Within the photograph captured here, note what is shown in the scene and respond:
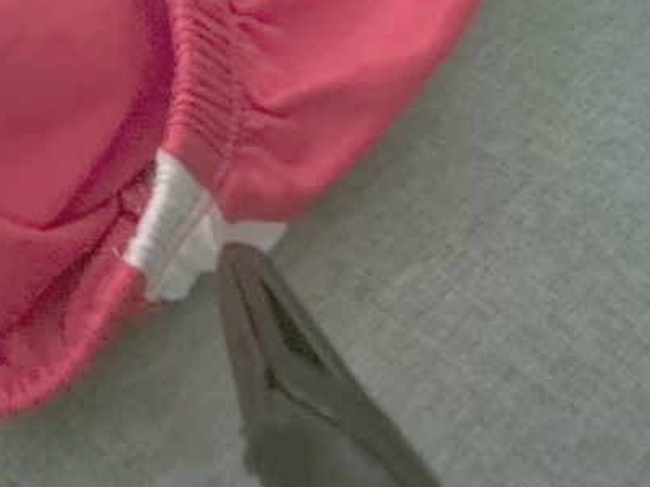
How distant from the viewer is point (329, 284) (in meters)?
0.17

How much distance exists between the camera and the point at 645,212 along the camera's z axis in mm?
205

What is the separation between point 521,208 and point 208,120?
0.09 metres

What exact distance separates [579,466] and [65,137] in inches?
4.23

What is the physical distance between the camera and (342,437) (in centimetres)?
8.1

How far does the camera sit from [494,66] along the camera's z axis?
9.06 inches

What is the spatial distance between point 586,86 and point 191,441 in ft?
0.48

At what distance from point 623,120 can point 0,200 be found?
0.532 ft

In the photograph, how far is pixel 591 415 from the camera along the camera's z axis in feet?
0.55

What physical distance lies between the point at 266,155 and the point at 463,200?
63 mm

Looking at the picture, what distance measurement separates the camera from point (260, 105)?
0.476ft

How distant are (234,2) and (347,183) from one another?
5.5 centimetres

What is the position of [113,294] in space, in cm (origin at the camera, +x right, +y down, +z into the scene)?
(-3.2, 0.8, 12.2)

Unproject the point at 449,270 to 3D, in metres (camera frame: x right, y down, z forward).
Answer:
(0.024, 0.005, 0.182)

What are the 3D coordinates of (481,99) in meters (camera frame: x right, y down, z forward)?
(0.037, -0.037, 0.220)

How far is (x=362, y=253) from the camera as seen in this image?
0.588 feet

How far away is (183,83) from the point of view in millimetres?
127

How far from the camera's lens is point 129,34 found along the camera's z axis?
0.13 meters
